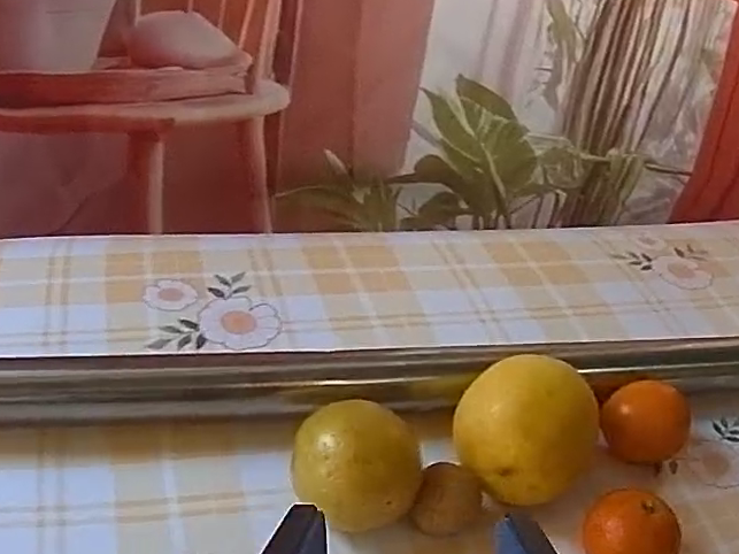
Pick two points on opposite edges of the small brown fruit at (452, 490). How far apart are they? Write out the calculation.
Actual size ≈ 2.7 cm
Edges: (440, 537), (460, 465)
Size in the image = sqrt((460 - 440)^2 + (537 - 465)^2) = 75 px
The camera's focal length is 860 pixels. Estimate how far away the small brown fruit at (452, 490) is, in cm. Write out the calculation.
Distance = focal length * actual size / size in the image = 860 * 2.7 / 75 = 31.0 cm
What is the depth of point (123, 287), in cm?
40.7
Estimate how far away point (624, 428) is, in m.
0.352
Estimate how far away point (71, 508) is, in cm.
29.4
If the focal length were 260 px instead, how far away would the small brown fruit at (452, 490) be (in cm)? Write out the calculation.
Distance = focal length * actual size / size in the image = 260 * 2.7 / 75 = 9.4 cm
